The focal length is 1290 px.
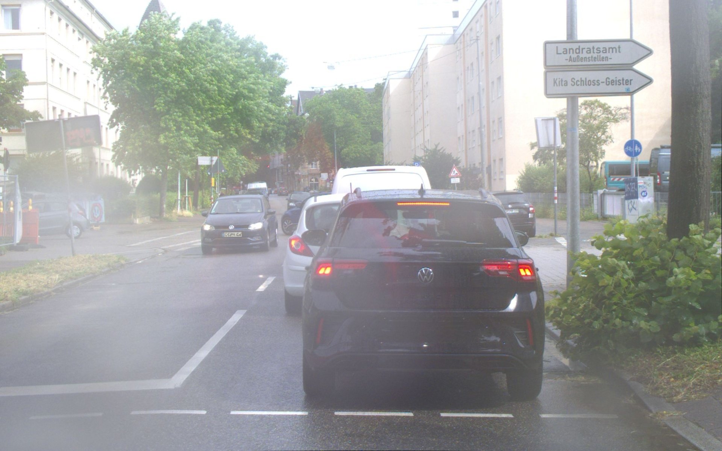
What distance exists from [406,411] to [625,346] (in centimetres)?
259

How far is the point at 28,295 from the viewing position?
62.7 ft

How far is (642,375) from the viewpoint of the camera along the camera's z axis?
33.1ft

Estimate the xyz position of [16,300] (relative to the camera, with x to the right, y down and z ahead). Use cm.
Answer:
(-493, 114, 1859)

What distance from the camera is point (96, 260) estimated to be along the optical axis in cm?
2761

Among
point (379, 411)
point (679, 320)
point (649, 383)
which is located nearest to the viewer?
point (379, 411)

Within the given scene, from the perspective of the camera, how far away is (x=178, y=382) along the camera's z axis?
10.4 meters

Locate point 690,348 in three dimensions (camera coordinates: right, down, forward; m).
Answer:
(2.69, 1.03, 10.47)

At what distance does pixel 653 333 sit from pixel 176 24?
58.1m

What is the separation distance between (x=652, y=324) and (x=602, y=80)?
21.9 ft

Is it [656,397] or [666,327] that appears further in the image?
[666,327]

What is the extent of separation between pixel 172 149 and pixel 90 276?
4183 cm

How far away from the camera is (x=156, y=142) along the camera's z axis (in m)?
65.3

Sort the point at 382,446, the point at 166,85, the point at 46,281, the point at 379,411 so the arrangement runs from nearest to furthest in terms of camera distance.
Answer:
1. the point at 382,446
2. the point at 379,411
3. the point at 46,281
4. the point at 166,85

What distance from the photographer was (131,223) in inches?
2352

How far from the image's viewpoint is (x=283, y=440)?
865cm

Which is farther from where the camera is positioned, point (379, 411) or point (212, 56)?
point (212, 56)

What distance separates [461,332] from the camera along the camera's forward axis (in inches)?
352

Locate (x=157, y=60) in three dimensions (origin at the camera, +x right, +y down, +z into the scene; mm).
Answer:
(-10150, -8045, 65137)

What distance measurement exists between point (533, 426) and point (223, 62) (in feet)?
191

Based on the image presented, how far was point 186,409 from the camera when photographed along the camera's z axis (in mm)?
9092

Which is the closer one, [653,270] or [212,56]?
[653,270]

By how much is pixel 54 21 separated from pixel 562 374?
7295 cm
